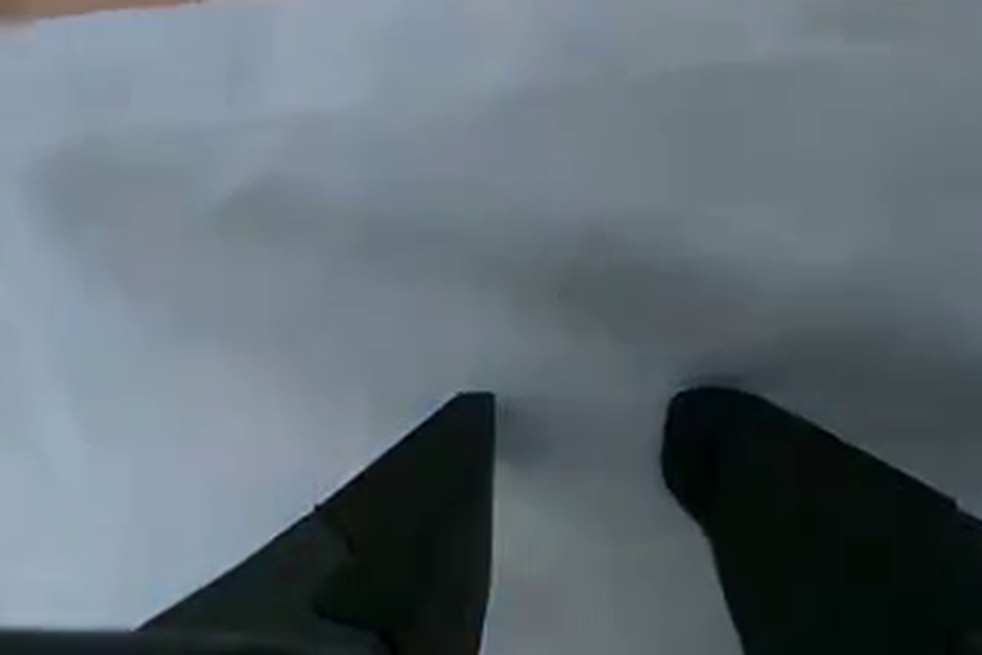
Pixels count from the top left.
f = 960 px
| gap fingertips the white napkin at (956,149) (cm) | 5 |
